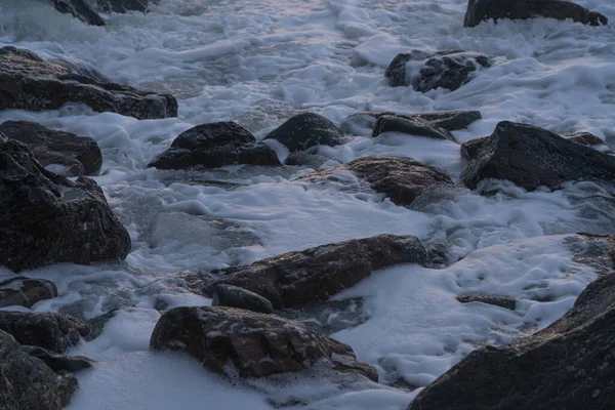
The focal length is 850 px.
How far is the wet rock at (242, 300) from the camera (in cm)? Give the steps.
Opposite edges: (212, 295), (272, 305)
Physical span ≈ 26.4 cm
Apparent span = √((272 − 212)² + (305 − 295)²) = 61 px
Depth = focal length × physical span / apparent span = 850 × 26.4 / 61 = 367.9 cm
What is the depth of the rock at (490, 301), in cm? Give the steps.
Opposite edges: (456, 296), (516, 305)
Physical span ≈ 28.7 cm
Apparent span = √((516 − 456)² + (305 − 296)²) = 61 px
Depth = focal length × physical span / apparent span = 850 × 28.7 / 61 = 399.9 cm
